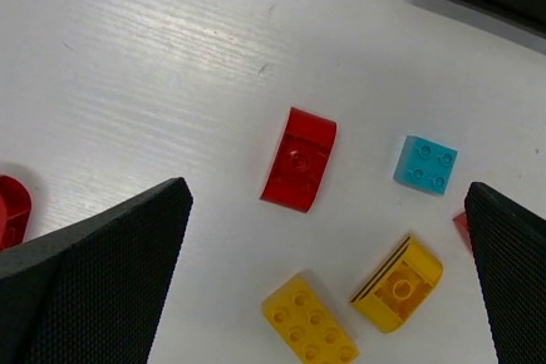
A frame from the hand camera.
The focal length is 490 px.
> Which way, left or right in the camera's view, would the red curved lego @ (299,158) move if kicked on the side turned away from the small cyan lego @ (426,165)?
right
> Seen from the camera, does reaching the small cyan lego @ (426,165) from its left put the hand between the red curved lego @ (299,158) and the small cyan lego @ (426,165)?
yes
